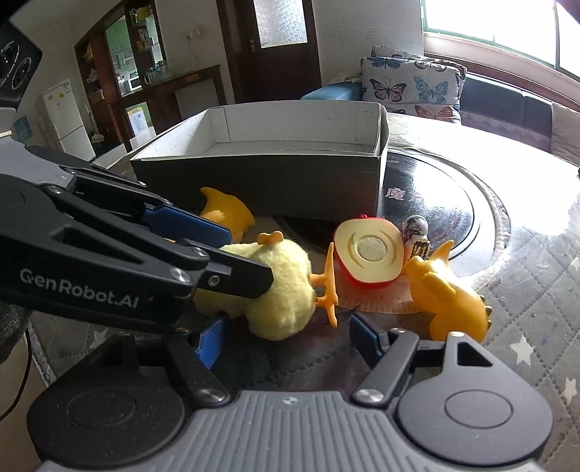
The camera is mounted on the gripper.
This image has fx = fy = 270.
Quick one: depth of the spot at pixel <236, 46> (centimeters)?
187.9 centimeters
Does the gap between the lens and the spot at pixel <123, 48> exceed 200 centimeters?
Yes
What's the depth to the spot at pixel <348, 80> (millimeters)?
1449 millimeters
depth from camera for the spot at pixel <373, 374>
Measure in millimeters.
65 millimeters
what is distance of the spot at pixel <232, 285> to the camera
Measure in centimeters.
12.0 centimeters
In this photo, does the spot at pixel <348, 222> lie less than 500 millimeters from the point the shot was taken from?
Yes
